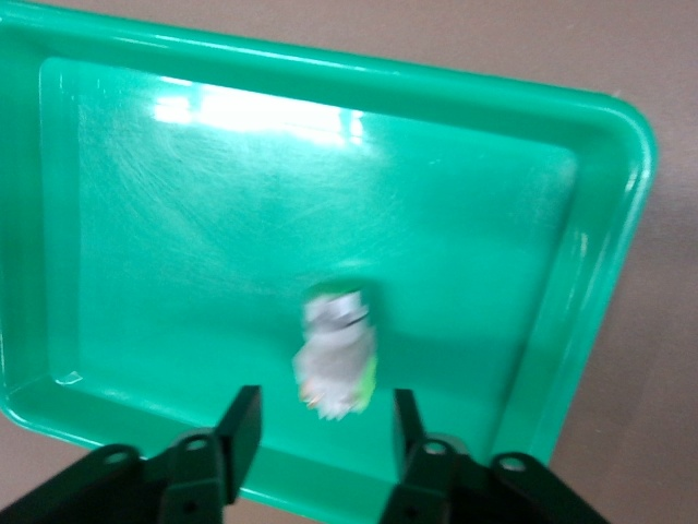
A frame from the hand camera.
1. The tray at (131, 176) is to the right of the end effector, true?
No
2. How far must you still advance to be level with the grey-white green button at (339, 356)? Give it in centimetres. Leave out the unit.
5.4
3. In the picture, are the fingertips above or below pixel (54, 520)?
Above
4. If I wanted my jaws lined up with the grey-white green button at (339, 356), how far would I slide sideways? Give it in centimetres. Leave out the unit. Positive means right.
0.4
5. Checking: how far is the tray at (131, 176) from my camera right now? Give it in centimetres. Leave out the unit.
24.3
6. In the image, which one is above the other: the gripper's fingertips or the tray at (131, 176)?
The tray at (131, 176)
